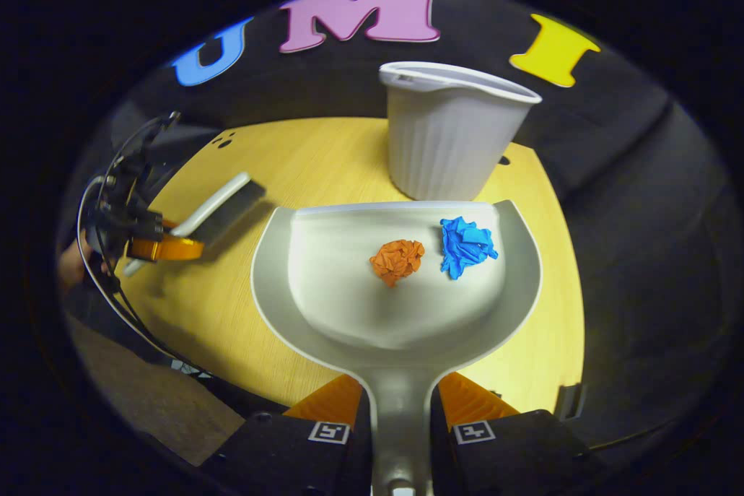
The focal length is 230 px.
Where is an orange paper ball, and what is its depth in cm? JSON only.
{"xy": [396, 260], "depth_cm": 18.2}
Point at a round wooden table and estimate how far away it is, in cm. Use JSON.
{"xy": [313, 174], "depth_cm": 33.5}
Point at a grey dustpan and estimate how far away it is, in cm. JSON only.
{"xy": [400, 324], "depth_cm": 16.6}
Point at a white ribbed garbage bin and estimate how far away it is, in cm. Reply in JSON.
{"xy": [449, 134], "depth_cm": 19.3}
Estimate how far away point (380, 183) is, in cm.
32.9
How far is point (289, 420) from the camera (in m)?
0.063
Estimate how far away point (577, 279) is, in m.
0.267
